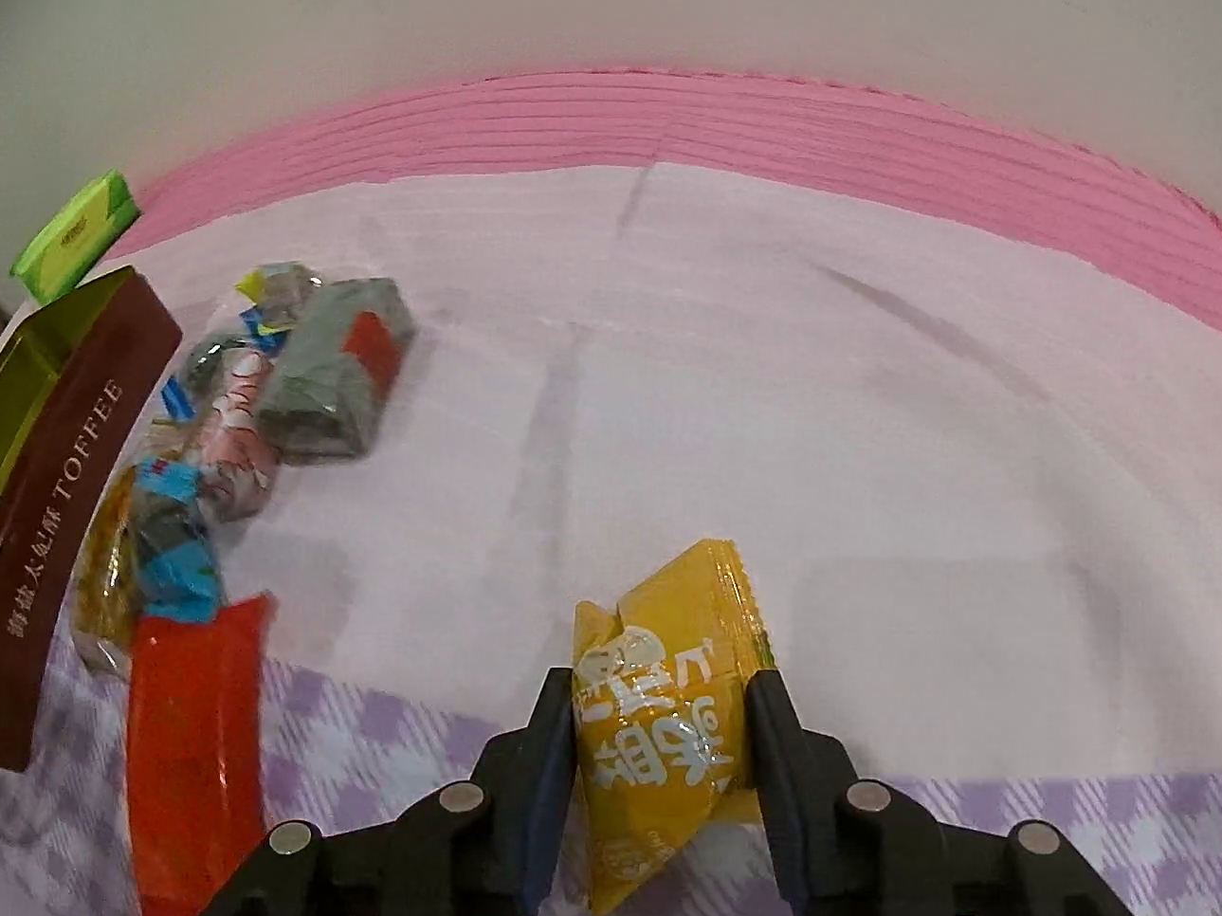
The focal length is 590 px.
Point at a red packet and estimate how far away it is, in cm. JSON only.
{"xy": [191, 738], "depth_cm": 11.4}
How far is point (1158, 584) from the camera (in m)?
0.138
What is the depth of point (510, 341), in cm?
18.5
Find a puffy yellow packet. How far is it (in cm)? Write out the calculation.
Location: (665, 669)
Endpoints: (576, 734), (744, 720)
Size in the image = √((744 - 576)² + (734 - 720)²) = 169 px
Physical size ≈ 3.0 cm
Depth = focal length × physical size / size in the image = 590 × 3.0 / 169 = 10.5 cm
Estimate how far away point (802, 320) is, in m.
0.186
